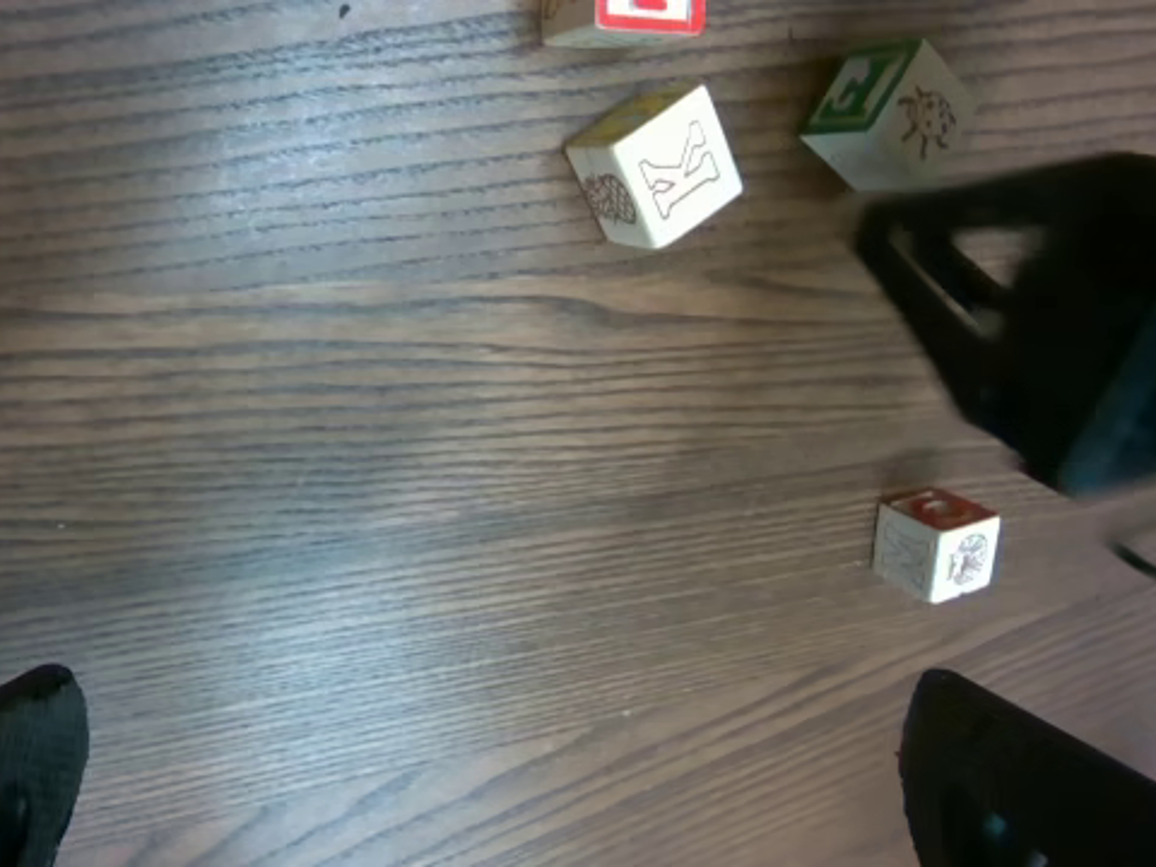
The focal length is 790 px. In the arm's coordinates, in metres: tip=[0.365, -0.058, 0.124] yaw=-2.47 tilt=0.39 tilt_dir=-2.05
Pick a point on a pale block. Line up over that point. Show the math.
Pale block: at (938, 531)
Going straight down, the gripper lands at: (308, 420)
Error right in the picture ≈ 0.217 m
Error up in the picture ≈ -0.054 m
Picture right, in the arm's axes = (cos(yaw), sin(yaw)) = (cos(-2.47), sin(-2.47)) = (-0.783, -0.622)
Picture up, in the arm's axes = (-sin(yaw), cos(yaw)) = (0.622, -0.783)
Move = error right · picture right + error up · picture up = 0.217 · (-0.783, -0.622) + (-0.054) · (0.622, -0.783) = (-0.203, -0.093) m
Goal = tip + move = (0.365, -0.058) + (-0.203, -0.093) = (0.162, -0.151) m
Length of the move = √((-0.203)² + (-0.093)²) = 0.223 m
Lined up to begin with (within 0.02 m)? 0.223 ≥ 0.02, so no
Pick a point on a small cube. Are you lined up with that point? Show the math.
Small cube: at (889, 124)
Going straight down, the gripper lands at: (308, 420)
Error right in the picture ≈ 0.159 m
Error up in the picture ≈ 0.081 m
Picture right, in the arm's axes = (cos(yaw), sin(yaw)) = (cos(-2.47), sin(-2.47)) = (-0.783, -0.622)
Picture up, in the arm's axes = (-sin(yaw), cos(yaw)) = (0.622, -0.783)
Move = error right · picture right + error up · picture up = 0.159 · (-0.783, -0.622) + 0.081 · (0.622, -0.783) = (-0.074, -0.162) m
Goal = tip + move = (0.365, -0.058) + (-0.074, -0.162) = (0.291, -0.220) m
Length of the move = √((-0.074)² + (-0.162)²) = 0.178 m
Lined up (within 0.02 m)? 0.178 ≥ 0.02, so no
